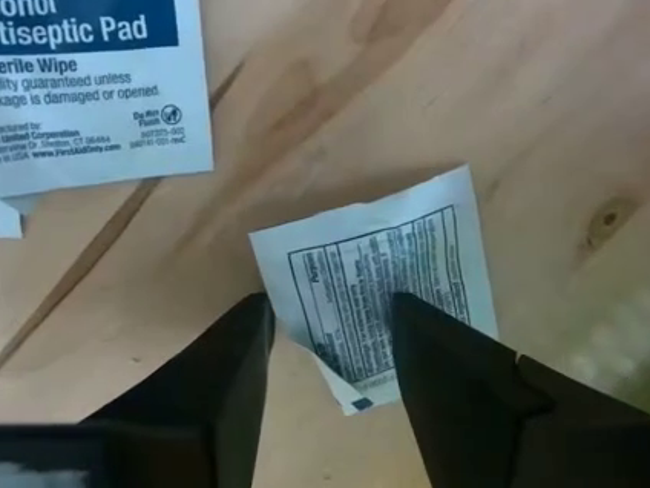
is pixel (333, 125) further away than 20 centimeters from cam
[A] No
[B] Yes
A
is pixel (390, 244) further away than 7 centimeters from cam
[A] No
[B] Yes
B
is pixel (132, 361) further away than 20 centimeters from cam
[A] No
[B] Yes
A
